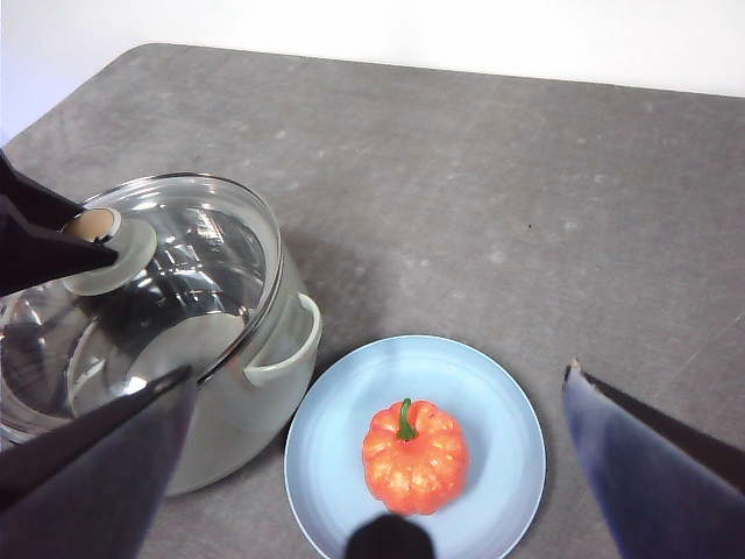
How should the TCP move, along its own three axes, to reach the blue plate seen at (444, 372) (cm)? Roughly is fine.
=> 6 right, then 17 down, then 29 forward
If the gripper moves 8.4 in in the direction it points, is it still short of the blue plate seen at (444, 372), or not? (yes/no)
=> Yes
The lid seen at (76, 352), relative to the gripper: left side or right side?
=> left
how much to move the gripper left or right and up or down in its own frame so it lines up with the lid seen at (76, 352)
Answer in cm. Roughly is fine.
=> 26 left, then 15 down
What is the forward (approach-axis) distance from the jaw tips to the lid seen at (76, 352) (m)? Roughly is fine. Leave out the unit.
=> 0.29
